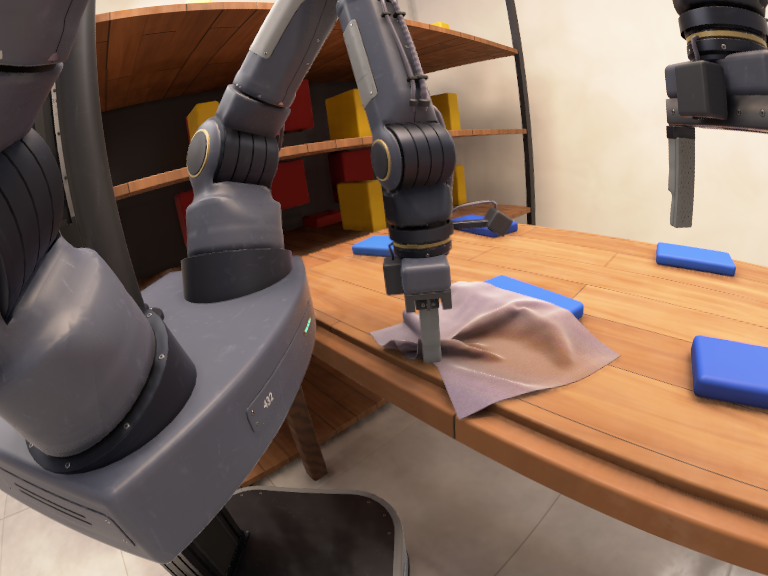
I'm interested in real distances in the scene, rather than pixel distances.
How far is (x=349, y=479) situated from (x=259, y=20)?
4.764 feet

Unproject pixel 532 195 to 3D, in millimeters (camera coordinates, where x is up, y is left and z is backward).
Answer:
(505, -810, -1893)

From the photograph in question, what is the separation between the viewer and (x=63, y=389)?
0.149 metres

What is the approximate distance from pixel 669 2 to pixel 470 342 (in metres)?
2.189

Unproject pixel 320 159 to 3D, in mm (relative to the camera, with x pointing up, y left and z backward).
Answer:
(765, 378, -2120)

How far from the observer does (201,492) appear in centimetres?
21.3

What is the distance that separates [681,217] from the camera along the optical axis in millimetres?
237

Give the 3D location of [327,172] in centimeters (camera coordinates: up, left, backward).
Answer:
(69.7, 34.1, -217.2)

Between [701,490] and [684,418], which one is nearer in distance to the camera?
[701,490]

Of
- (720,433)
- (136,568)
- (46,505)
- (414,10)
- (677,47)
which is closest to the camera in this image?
(46,505)

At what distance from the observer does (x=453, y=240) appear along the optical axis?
3.042ft

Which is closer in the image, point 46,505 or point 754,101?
point 754,101

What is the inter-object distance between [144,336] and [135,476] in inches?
3.72

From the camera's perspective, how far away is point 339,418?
133.9 centimetres

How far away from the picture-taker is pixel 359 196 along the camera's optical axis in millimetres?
1698

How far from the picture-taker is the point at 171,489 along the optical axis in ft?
0.624

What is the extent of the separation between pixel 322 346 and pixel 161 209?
1505mm

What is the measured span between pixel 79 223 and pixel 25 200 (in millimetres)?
221

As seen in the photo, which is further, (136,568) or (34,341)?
(136,568)

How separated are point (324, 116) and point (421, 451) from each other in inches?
73.83

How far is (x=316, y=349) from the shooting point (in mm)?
574

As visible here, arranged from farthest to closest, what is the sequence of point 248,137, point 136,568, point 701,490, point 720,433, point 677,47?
point 677,47 → point 136,568 → point 248,137 → point 720,433 → point 701,490

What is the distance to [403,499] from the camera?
1007mm
